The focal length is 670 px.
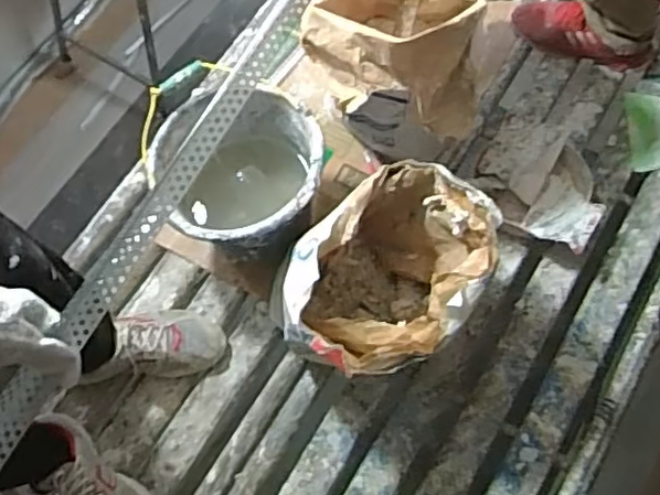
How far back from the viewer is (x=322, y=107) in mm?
1350

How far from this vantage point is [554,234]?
1.135 metres

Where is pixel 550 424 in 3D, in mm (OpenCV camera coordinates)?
(360, 290, 1093)

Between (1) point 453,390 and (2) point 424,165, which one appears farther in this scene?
(1) point 453,390

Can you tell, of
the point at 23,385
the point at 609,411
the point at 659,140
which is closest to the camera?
the point at 23,385

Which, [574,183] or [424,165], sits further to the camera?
[574,183]

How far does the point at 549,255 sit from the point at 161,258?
2.308ft

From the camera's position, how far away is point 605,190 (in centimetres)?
123.6

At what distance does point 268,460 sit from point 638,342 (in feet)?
2.133

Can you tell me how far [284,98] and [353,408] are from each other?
1.724 ft

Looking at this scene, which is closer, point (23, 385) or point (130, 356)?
point (23, 385)

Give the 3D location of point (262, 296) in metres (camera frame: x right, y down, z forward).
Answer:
(-0.121, 0.087, 1.202)

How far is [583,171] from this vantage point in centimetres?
120.4

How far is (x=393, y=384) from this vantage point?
1141mm

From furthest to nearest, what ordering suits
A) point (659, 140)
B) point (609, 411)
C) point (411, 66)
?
point (659, 140)
point (609, 411)
point (411, 66)

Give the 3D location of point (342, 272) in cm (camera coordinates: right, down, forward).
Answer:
(2.2, 4.4, 117.1)

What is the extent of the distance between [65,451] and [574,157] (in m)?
0.991

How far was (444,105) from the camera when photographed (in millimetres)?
1005

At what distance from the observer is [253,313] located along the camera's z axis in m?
1.192

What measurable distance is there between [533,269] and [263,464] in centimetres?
57.2

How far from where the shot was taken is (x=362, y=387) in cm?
113.3

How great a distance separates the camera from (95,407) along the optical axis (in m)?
1.164
